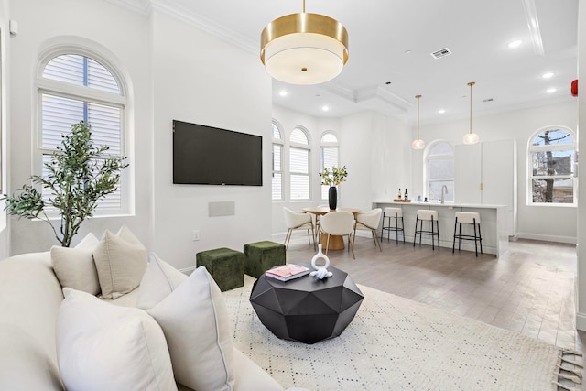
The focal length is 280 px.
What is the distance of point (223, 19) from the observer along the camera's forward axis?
372 cm

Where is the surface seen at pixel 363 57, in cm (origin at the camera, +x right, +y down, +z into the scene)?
(115, -227, 463)

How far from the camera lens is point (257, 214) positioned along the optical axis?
449cm

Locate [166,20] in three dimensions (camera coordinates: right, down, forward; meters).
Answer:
(-1.57, -2.16, 3.50)

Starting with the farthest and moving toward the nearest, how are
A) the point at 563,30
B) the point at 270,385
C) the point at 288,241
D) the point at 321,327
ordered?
1. the point at 288,241
2. the point at 563,30
3. the point at 321,327
4. the point at 270,385

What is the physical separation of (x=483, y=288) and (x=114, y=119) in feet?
16.0

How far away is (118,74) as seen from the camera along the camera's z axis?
347cm

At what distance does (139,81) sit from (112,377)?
12.2ft

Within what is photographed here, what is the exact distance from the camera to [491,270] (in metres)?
4.04

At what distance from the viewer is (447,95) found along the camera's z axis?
634 cm

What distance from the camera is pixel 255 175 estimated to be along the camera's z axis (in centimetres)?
441

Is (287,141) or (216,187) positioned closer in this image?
(216,187)

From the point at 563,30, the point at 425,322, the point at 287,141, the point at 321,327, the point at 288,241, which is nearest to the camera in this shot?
the point at 321,327

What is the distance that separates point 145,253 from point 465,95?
23.0ft

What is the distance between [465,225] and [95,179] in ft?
19.9

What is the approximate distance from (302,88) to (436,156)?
16.5ft

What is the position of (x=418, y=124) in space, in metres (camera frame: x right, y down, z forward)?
(3.60, -2.02, 8.09)

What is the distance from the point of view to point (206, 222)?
3.88 metres

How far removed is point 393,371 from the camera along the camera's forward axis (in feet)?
6.00

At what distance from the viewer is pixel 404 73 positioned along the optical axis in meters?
5.25

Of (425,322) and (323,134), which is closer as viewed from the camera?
(425,322)

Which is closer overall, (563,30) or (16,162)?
(16,162)

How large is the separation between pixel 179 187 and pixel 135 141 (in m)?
0.75
